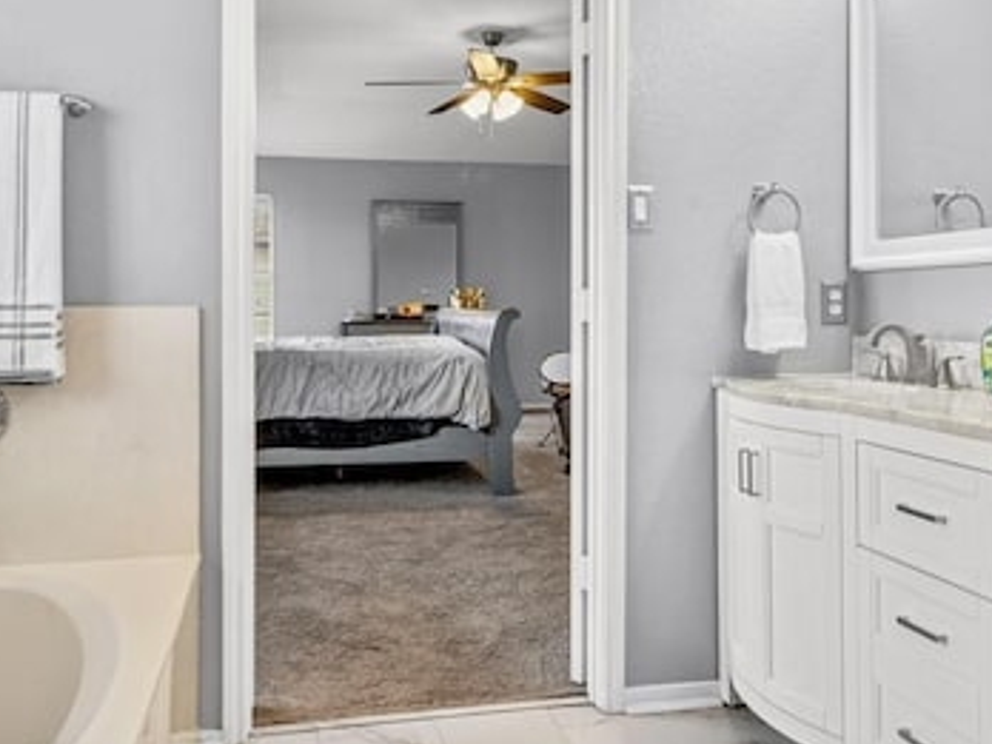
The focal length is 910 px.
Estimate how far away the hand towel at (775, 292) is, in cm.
228.5
